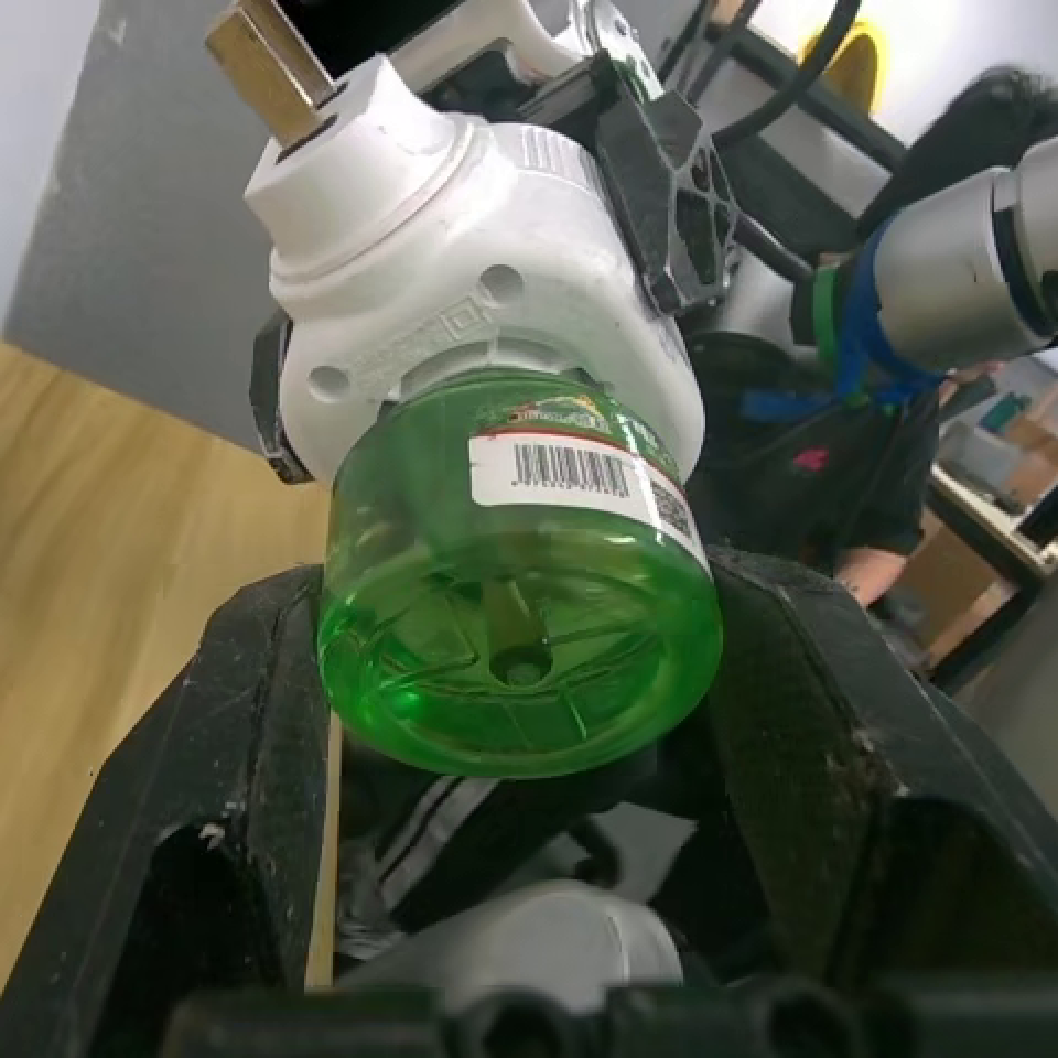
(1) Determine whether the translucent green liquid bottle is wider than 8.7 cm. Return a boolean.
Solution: false
